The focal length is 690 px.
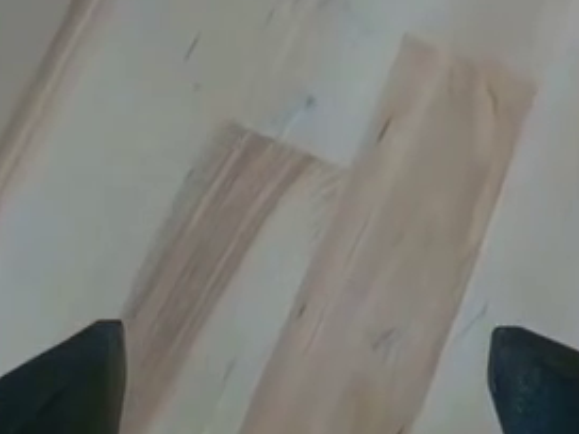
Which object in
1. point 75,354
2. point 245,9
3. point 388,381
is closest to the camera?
point 75,354

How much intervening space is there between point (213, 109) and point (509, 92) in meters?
0.090

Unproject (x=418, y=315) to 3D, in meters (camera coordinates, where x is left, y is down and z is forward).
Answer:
(-0.036, 0.028, 0.196)

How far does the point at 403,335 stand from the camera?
0.638 ft

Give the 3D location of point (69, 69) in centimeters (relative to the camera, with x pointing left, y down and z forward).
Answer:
(6.8, -4.6, 21.0)

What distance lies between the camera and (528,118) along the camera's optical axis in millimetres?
212

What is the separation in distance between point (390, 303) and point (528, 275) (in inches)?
1.60

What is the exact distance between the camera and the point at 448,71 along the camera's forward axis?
0.215 m

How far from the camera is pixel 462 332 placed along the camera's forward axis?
195 millimetres

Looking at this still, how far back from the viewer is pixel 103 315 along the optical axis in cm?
19.2

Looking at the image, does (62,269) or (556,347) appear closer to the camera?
(556,347)

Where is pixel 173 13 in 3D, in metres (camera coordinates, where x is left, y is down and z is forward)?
(0.037, -0.064, 0.216)

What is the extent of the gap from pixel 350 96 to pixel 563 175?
0.067m

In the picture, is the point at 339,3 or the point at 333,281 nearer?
the point at 333,281

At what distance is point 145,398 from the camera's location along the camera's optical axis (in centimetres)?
18.7

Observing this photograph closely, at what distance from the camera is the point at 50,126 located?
0.205 meters

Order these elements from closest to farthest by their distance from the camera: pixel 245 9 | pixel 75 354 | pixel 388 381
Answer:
pixel 75 354 → pixel 388 381 → pixel 245 9

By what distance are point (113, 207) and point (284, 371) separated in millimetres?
68

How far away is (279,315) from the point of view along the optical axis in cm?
19.4

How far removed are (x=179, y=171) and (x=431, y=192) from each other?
0.243 ft

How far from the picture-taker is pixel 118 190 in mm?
201

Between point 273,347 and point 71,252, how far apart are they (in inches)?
2.53
